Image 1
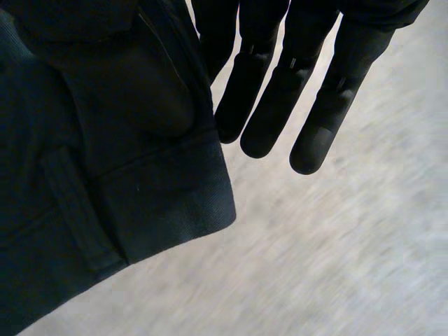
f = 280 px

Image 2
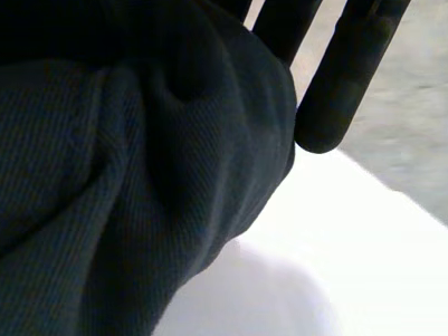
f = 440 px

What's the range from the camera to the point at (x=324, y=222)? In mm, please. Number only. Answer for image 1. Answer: 640
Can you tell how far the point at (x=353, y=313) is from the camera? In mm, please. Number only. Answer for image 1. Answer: 623
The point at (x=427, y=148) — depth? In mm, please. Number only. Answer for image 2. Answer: 553
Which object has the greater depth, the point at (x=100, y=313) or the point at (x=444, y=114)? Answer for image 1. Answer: point at (x=444, y=114)
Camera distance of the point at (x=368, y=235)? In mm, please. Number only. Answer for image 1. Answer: 664
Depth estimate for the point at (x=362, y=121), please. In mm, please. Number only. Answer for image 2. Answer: 533
